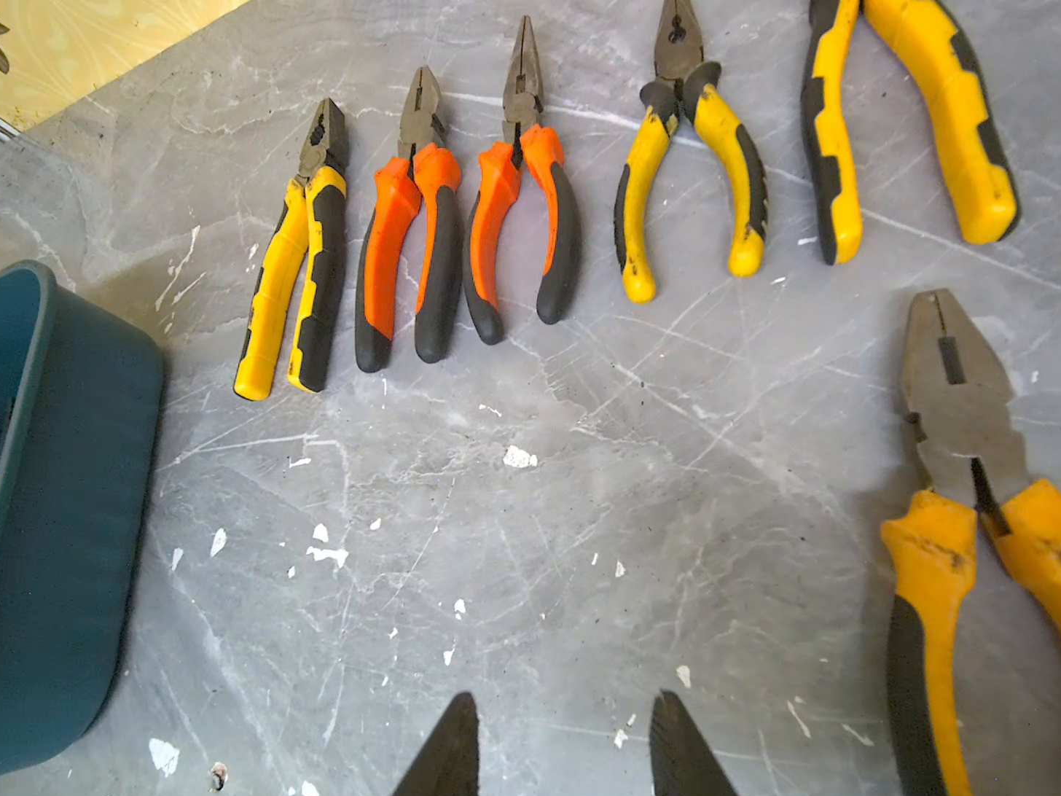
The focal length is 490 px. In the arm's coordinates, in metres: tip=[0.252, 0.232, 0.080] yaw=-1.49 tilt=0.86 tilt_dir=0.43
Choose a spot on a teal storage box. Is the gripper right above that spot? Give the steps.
Teal storage box: at (7, 617)
Spot straight below the gripper: (641, 681)
Error right in the image ≈ -0.238 m
Error up in the image ≈ 0.015 m
Image right, in the arm's axes = (cos(yaw), sin(yaw)) = (cos(-1.49), sin(-1.49)) = (0.081, -0.997)
Image up, in the arm's axes = (-sin(yaw), cos(yaw)) = (0.997, 0.081)
Move = error right × image right + error up × image up = -0.238 × (0.081, -0.997) + 0.015 × (0.997, 0.081) = (-0.004, 0.239) m
Target = tip + move = (0.252, 0.232) + (-0.004, 0.239) = (0.248, 0.471) m
Length of the move = √((-0.004)² + 0.239²) = 0.239 m
Lined up (within 0.02 m)? 0.239 ≥ 0.02, so no
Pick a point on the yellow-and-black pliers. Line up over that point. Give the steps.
Yellow-and-black pliers: at (687, 77)
Spot straight below the gripper: (641, 681)
Error right in the image ≈ 0.033 m
Error up in the image ≈ 0.221 m
Image right, in the arm's axes = (cos(yaw), sin(yaw)) = (cos(-1.49), sin(-1.49)) = (0.081, -0.997)
Image up, in the arm's axes = (-sin(yaw), cos(yaw)) = (0.997, 0.081)
Move = error right × image right + error up × image up = 0.033 × (0.081, -0.997) + 0.221 × (0.997, 0.081) = (0.223, -0.015) m
Target = tip + move = (0.252, 0.232) + (0.223, -0.015) = (0.475, 0.217) m
Length of the move = √(0.223² + (-0.015)²) = 0.224 m
Lined up before the move (within 0.02 m)? 0.224 ≥ 0.02, so no
